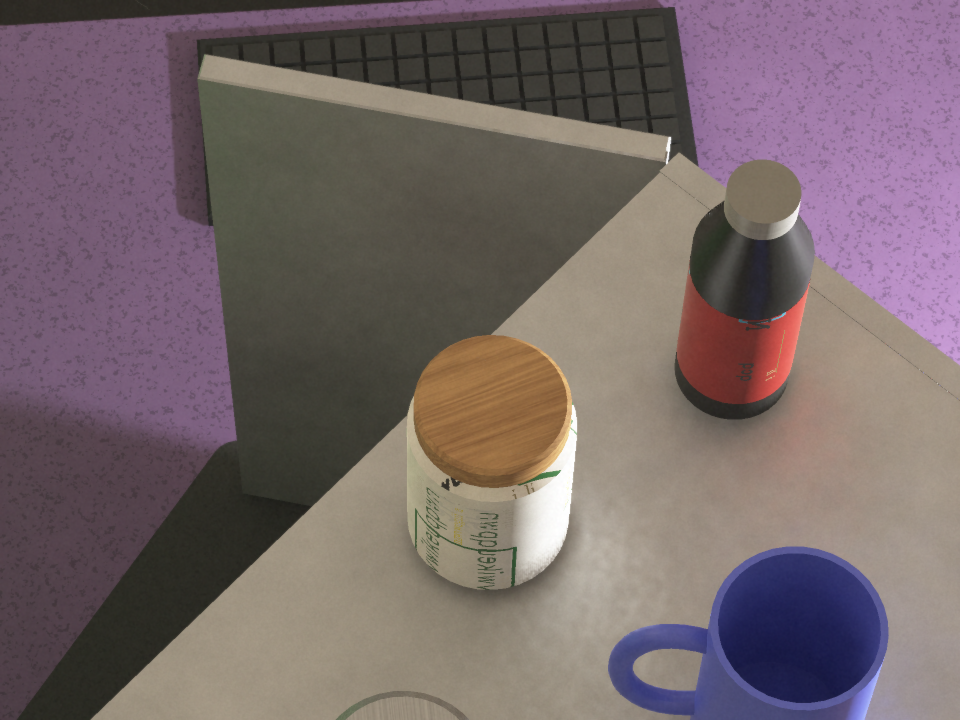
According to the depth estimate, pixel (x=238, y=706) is 134 centimeters from the camera.
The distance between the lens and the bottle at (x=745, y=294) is 131 centimeters.
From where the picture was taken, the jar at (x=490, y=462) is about 127 centimeters away.
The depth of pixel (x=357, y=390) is 173 centimeters.
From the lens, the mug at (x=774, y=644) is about 133 centimeters away.
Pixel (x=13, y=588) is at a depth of 184 centimeters.
